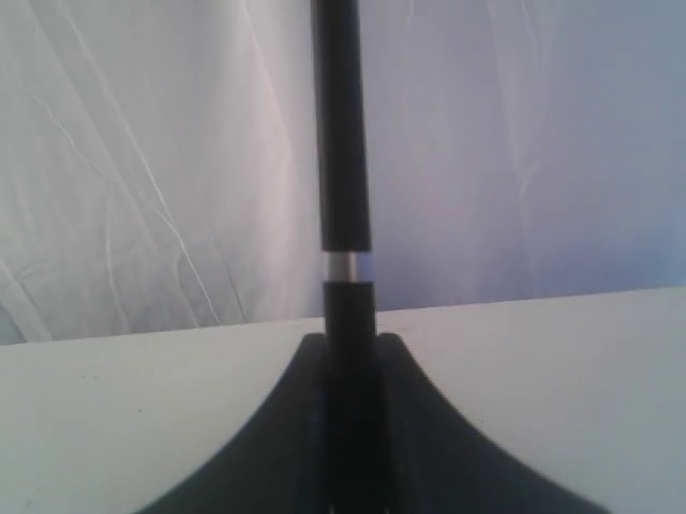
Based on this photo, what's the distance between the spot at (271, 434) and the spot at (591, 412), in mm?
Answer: 426 millimetres
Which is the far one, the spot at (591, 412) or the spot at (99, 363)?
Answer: the spot at (99, 363)
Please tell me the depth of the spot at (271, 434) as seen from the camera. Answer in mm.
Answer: 81 millimetres
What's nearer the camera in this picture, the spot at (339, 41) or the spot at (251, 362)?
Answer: the spot at (339, 41)
